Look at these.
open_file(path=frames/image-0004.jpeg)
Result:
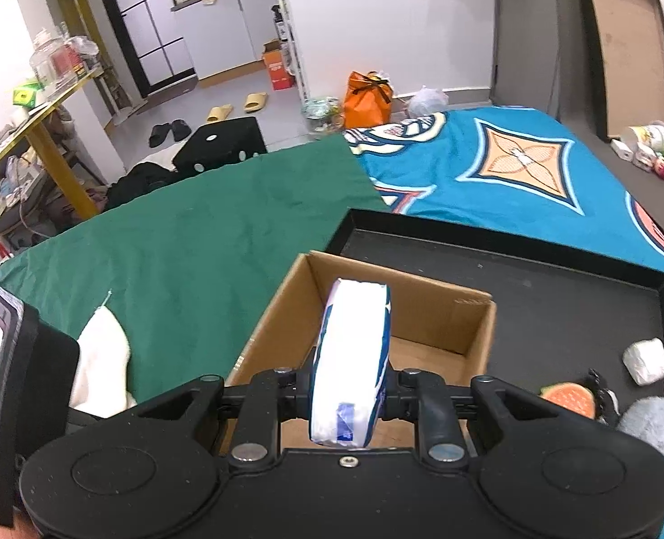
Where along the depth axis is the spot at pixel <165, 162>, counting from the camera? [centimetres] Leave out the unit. 148.5
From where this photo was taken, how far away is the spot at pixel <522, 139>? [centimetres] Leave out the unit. 47.3
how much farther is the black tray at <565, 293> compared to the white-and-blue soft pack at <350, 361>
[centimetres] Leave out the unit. 20.8
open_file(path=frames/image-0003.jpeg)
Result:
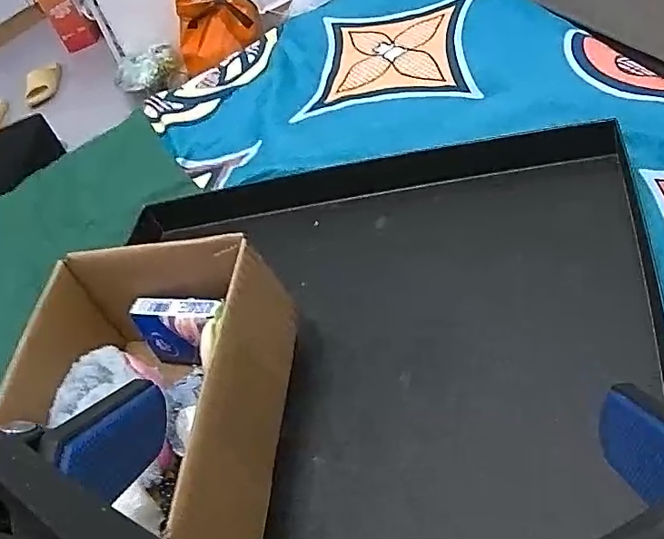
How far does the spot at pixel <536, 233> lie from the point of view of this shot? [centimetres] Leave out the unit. 45.9
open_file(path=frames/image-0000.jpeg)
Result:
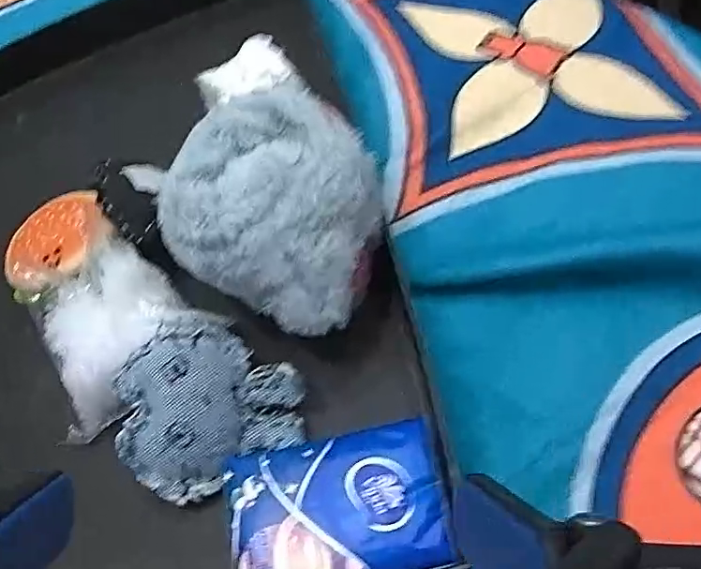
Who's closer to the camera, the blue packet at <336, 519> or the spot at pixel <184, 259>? blue packet at <336, 519>
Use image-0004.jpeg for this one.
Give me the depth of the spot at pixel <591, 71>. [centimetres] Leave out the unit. 45.6
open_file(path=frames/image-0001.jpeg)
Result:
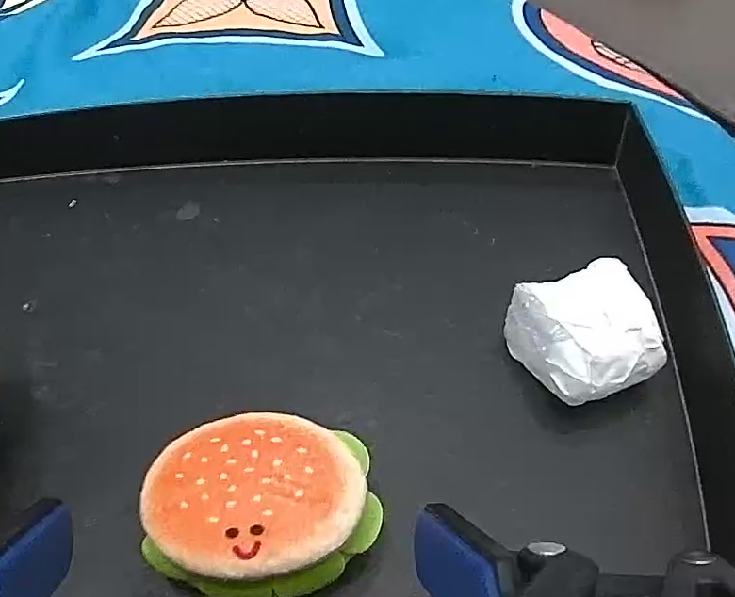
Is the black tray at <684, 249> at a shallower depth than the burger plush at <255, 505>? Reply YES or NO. NO
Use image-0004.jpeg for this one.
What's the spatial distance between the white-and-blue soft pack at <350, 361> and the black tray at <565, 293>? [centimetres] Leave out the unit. 32.2
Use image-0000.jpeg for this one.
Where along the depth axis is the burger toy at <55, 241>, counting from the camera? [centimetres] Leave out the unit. 28.2
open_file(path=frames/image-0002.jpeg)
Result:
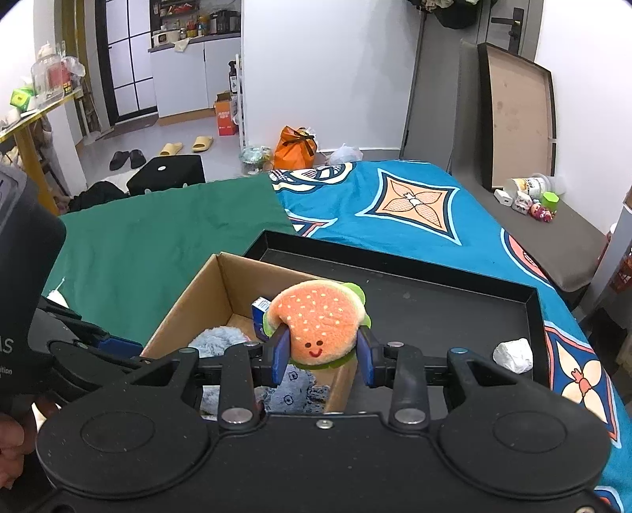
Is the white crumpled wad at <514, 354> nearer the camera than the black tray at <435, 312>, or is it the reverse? white crumpled wad
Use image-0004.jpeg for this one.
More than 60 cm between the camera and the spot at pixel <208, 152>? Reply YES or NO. YES
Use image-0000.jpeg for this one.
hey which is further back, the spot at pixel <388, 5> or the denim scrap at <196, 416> spot at pixel <388, 5>
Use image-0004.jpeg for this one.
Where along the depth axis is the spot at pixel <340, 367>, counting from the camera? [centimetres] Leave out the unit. 9.1
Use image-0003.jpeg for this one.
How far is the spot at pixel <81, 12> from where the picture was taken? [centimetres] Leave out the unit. 205.9
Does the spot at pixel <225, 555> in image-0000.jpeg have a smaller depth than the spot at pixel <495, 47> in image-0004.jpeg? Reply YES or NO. YES
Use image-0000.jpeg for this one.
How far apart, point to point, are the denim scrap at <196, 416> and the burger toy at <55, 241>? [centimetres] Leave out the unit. 10.8
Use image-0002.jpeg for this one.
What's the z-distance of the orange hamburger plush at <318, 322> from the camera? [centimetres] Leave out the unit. 13.3
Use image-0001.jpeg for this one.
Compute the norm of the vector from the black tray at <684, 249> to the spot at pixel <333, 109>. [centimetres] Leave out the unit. 15.2
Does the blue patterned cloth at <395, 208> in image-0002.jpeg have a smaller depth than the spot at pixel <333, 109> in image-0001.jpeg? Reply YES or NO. NO
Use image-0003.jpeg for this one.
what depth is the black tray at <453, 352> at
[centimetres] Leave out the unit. 42.4
